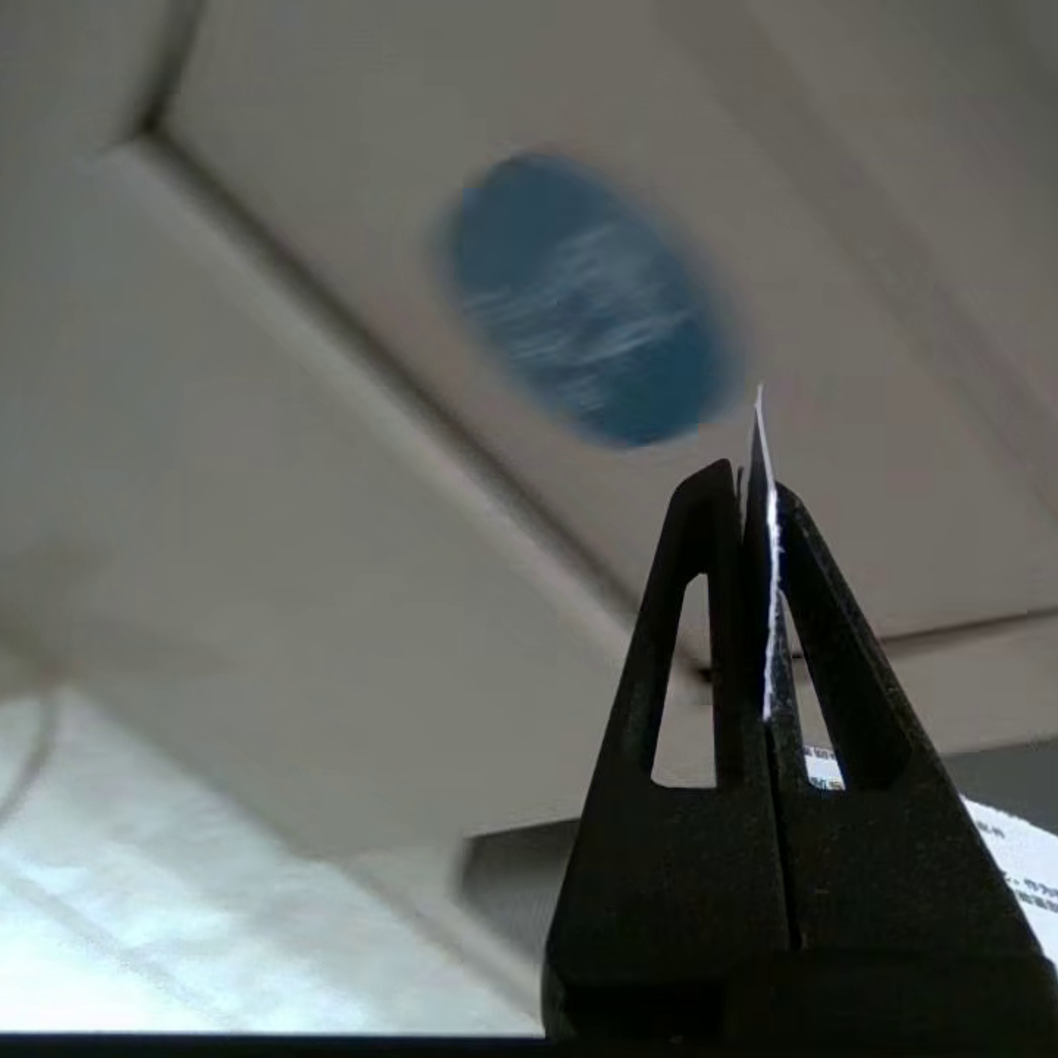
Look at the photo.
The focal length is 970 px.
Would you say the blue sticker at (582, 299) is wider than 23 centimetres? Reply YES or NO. NO
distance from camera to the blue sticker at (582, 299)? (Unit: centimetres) 28.8
